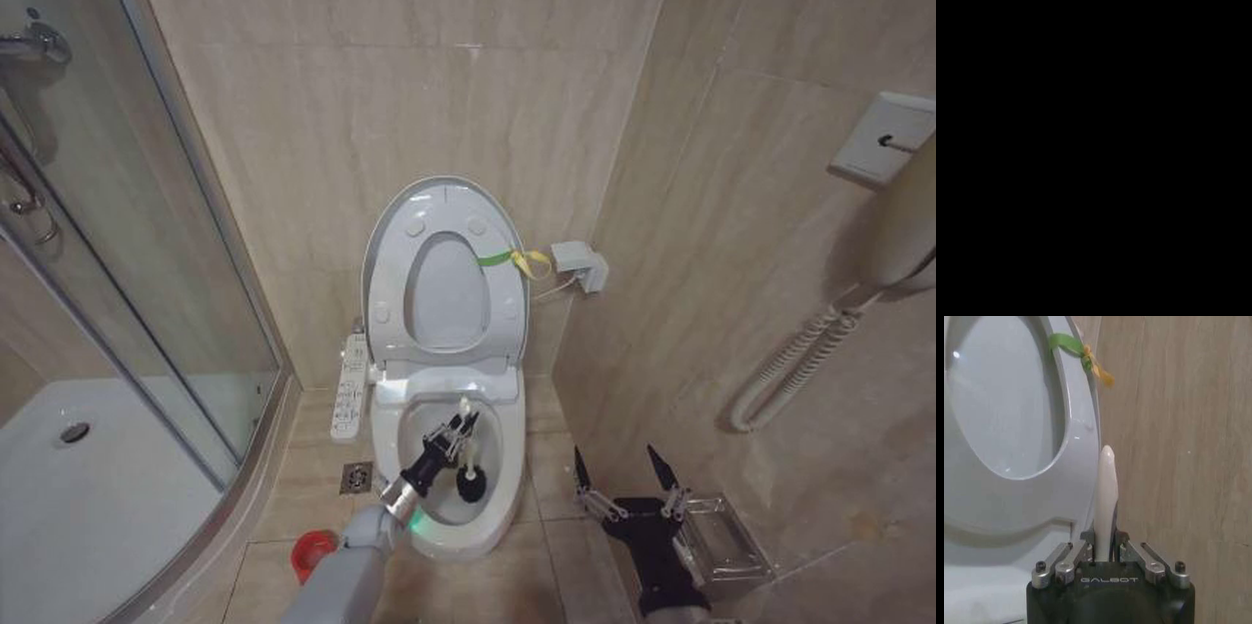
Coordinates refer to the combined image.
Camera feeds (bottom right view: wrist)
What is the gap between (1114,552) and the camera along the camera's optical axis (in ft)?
0.645

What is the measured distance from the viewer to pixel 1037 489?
1.146 ft

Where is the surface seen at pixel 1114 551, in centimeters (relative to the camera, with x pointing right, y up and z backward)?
(1.5, -5.7, -19.7)

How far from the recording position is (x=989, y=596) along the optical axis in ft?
1.001

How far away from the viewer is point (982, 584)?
309 mm

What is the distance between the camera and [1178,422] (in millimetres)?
689

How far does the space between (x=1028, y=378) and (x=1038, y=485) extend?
0.186m

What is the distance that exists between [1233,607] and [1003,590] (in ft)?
1.729

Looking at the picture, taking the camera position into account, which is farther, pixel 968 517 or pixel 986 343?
pixel 986 343

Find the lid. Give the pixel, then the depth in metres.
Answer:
(998, 399), 0.376 metres

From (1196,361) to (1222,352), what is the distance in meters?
0.074

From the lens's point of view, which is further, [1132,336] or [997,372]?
[1132,336]

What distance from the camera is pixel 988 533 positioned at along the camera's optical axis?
30.9 centimetres

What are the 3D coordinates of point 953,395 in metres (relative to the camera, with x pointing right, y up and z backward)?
(-0.222, 0.085, -0.317)

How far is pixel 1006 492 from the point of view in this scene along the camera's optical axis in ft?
1.023

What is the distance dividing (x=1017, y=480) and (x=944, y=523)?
101 mm

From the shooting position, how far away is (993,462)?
1.186ft

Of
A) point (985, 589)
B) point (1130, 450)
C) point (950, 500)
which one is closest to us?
point (950, 500)
